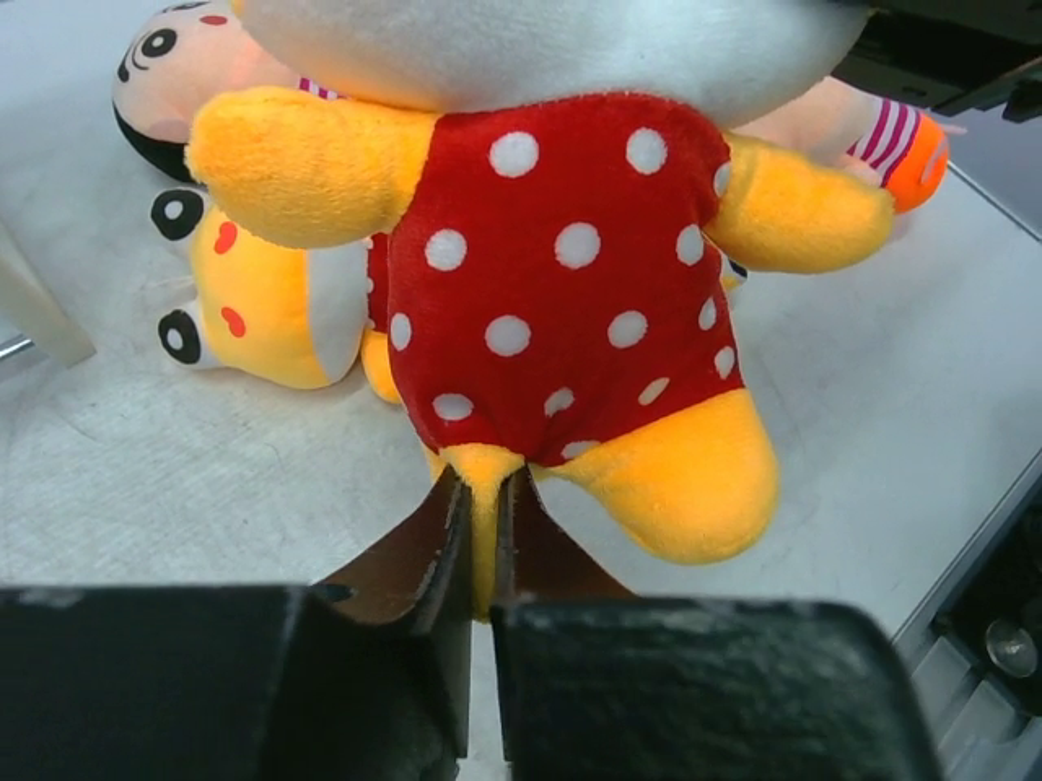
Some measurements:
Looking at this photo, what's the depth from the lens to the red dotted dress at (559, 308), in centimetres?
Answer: 12cm
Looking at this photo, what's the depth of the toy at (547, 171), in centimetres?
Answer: 11cm
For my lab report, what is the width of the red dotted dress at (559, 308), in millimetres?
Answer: 67mm
